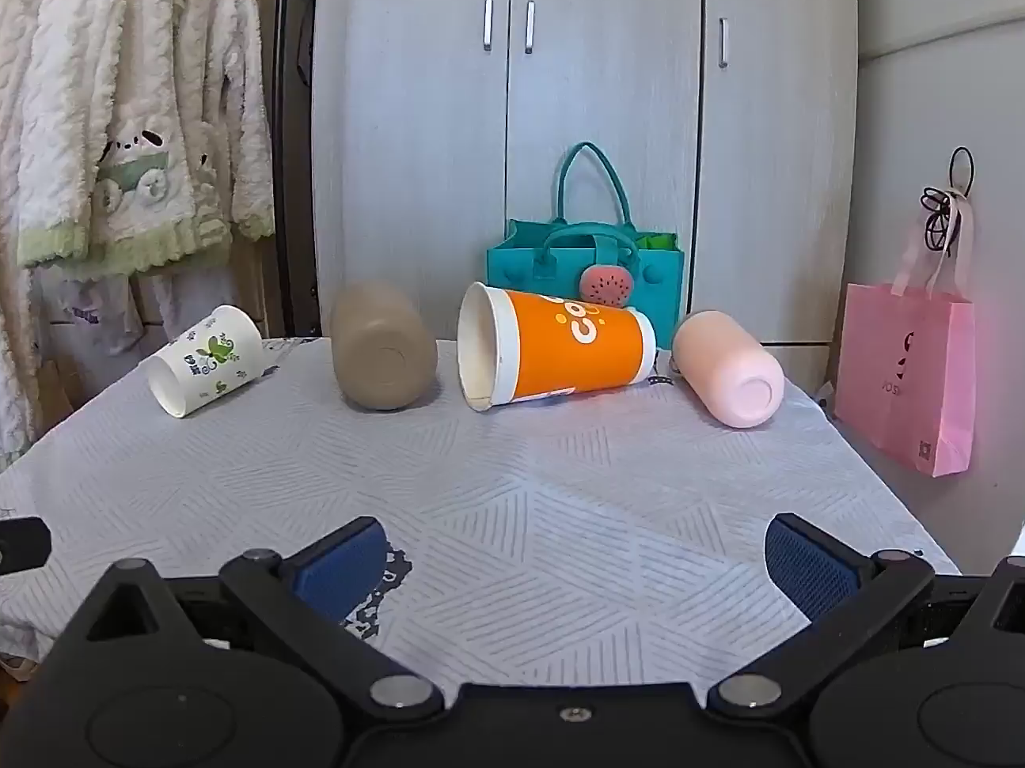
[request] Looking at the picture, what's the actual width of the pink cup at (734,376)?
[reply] Approximately 5.9 centimeters.
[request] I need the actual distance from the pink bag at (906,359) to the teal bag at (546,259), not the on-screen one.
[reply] Approximately 59.9 centimeters.
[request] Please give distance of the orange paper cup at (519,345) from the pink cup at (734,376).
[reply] Approximately 14.7 centimeters.
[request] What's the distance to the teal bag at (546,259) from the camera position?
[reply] Approximately 84.3 centimeters.
